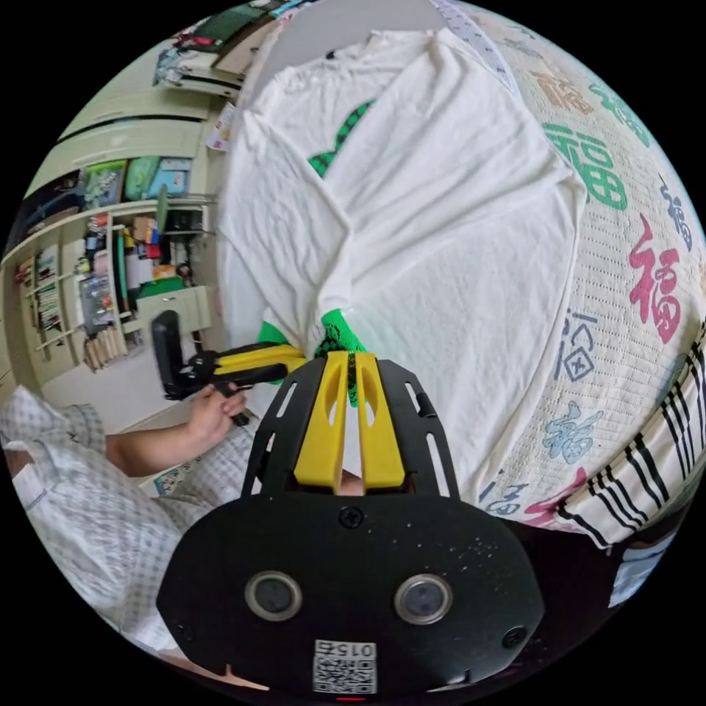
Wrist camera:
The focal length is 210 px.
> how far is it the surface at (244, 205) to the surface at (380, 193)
~0.271m
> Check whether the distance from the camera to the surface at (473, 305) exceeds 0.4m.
no
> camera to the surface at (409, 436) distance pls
~0.071m
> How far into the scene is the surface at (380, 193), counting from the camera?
~0.173m
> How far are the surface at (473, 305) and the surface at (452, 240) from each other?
~0.063m
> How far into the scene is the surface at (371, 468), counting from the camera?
~0.061m
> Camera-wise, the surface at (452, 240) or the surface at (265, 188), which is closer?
the surface at (452, 240)
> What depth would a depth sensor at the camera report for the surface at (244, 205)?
~0.281m
